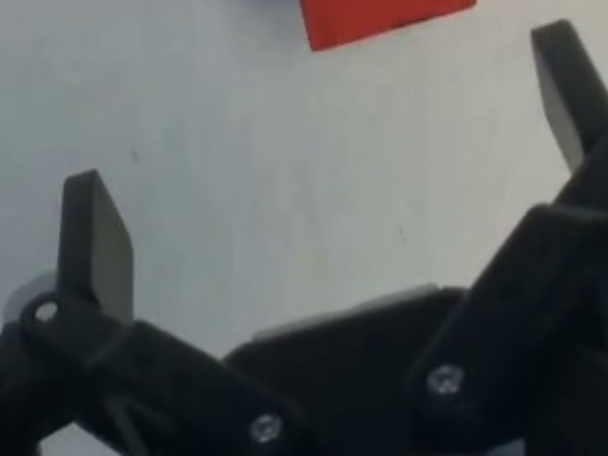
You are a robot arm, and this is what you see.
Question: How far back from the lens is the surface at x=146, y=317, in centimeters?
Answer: 48.2

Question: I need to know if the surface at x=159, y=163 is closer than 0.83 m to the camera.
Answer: Yep

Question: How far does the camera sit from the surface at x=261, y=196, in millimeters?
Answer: 457

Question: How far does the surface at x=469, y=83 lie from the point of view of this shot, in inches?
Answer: 17.3

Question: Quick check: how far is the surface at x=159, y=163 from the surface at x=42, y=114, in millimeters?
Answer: 45

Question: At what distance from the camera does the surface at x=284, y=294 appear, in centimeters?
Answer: 48.3

